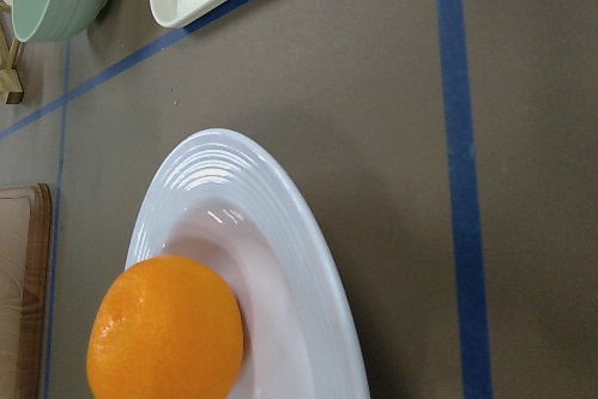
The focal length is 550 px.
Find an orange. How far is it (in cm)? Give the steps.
Pixel: (167, 331)
Endpoints: (90, 337), (242, 337)
Span in pixels = 242 - 90 = 152 px
Real span ≈ 6.4 cm
Distance from the camera = focal length · real span / span in pixels = 550 · 6.4 / 152 = 23.2 cm
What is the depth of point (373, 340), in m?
0.208
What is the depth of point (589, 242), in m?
0.155
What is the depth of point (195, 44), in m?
0.343
